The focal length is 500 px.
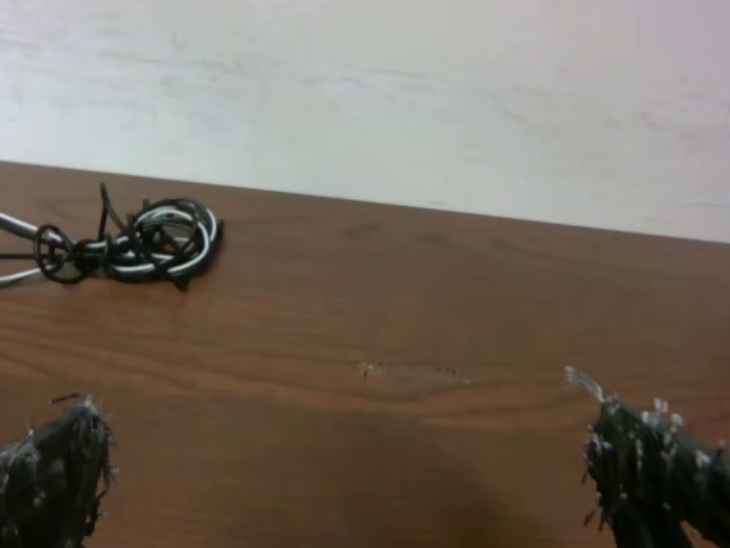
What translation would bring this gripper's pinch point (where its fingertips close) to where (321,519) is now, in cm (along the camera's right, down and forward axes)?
(-1.7, 9.4, 16.2)

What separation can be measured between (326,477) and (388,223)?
34.8 cm

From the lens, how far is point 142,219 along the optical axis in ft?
1.434

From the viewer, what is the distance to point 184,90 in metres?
0.552

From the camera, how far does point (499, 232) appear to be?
23.40 inches

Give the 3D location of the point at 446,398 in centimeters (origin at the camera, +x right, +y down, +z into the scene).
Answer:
(5.6, 8.6, 34.7)

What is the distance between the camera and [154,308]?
38.6 cm

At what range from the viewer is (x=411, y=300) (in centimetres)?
44.4

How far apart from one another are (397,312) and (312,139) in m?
0.264

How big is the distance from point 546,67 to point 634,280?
246 millimetres

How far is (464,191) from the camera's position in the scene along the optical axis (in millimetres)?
614

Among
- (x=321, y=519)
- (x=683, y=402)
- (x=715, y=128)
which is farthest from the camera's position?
(x=715, y=128)

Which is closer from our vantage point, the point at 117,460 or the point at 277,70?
the point at 117,460

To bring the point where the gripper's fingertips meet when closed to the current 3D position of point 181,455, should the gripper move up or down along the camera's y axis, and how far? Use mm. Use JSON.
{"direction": "down", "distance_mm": 70}

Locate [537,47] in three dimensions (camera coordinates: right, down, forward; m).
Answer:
(0.182, -0.240, 0.532)

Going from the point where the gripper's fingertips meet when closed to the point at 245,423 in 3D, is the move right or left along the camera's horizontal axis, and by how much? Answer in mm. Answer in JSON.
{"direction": "left", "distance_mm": 68}

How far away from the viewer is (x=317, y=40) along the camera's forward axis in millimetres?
526

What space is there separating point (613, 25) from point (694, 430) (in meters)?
0.404

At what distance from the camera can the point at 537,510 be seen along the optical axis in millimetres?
281

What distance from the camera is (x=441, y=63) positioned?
1.768 ft

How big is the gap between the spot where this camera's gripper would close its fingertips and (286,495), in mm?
195

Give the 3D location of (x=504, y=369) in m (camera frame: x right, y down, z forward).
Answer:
(0.105, 0.072, 0.381)

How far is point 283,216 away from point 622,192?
0.410 m

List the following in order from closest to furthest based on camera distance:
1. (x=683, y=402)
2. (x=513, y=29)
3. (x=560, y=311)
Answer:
(x=683, y=402) < (x=560, y=311) < (x=513, y=29)

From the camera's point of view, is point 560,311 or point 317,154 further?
point 317,154

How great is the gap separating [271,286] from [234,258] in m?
0.059

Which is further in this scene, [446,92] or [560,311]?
[446,92]
